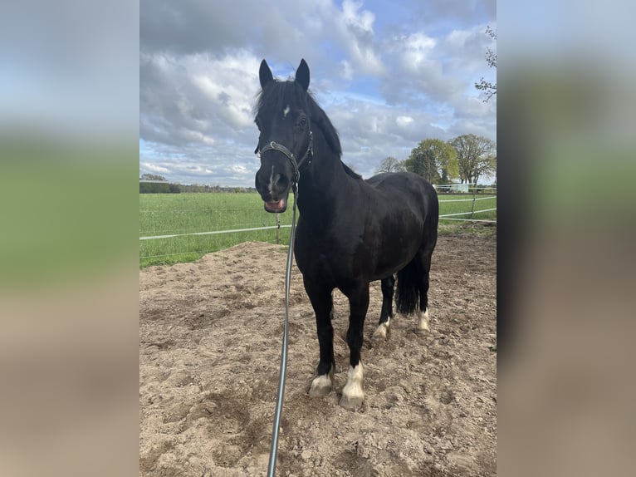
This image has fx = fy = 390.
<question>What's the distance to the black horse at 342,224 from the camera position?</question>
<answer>7.2 ft.</answer>
